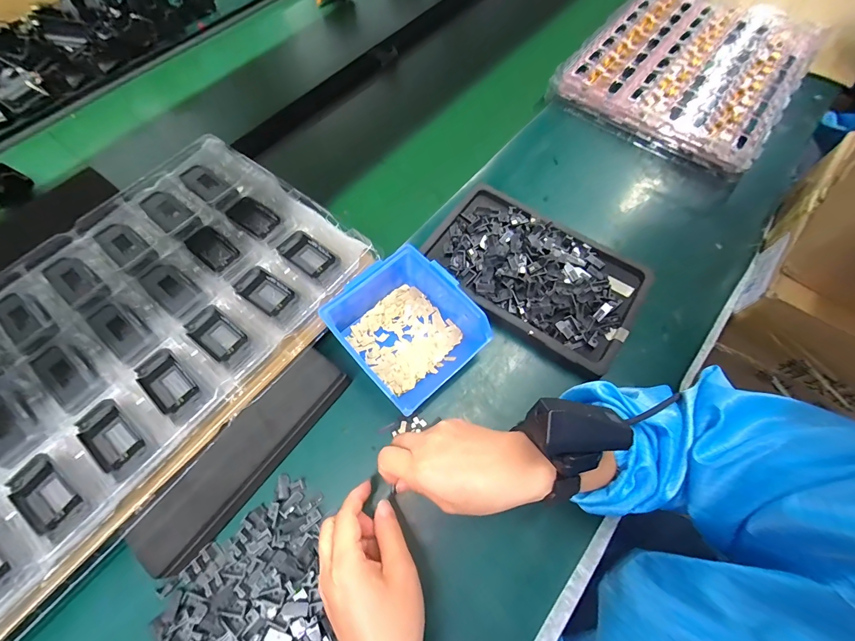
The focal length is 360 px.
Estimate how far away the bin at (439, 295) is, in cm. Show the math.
Edges: (361, 272), (453, 376)
True size: about 14.5 cm
Apparent size = sqrt((453 - 361)^2 + (376 - 272)^2) = 139 px
Distance from the camera = focal length * true size / apparent size = 360 * 14.5 / 139 = 37.6 cm
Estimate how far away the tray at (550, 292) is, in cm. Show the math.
Edges: (436, 228), (628, 337)
True size: about 26.0 cm
Apparent size = sqrt((628 - 436)^2 + (337 - 228)^2) = 221 px
Distance from the camera = focal length * true size / apparent size = 360 * 26.0 / 221 = 42.4 cm
